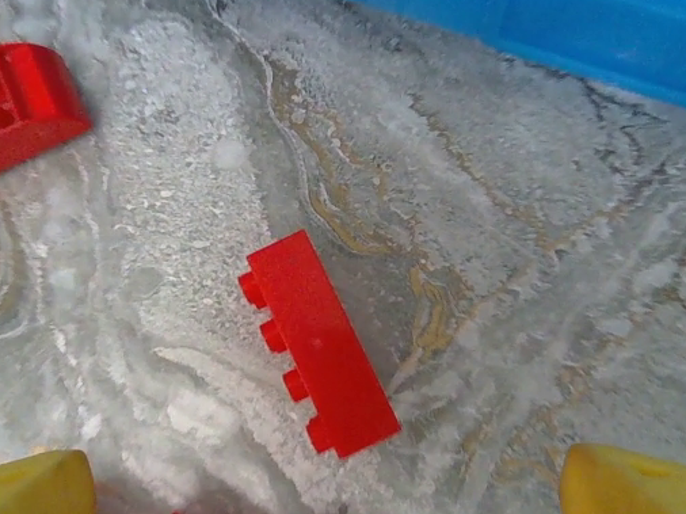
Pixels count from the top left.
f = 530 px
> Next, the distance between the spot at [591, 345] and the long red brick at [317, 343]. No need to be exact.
About 4 inches.
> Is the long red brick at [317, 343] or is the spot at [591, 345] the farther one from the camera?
The spot at [591, 345].
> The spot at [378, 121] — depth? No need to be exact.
About 8 inches.
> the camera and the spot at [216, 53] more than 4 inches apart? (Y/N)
Y.
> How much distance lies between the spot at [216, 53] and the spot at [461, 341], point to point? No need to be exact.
About 5 inches.
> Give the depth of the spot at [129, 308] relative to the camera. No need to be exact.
About 7 inches.
